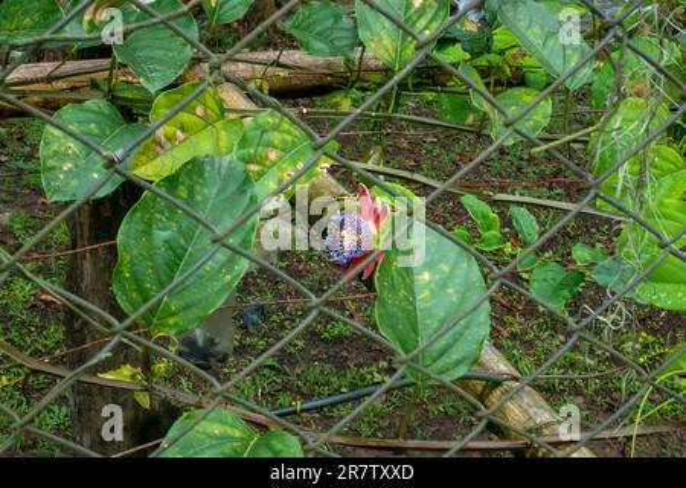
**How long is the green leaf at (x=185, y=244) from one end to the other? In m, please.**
0.18 m

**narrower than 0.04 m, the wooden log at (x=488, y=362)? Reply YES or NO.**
NO

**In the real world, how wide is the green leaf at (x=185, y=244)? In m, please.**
0.12 m

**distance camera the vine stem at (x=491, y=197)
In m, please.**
1.98 m

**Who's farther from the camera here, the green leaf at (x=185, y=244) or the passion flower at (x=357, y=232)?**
The passion flower

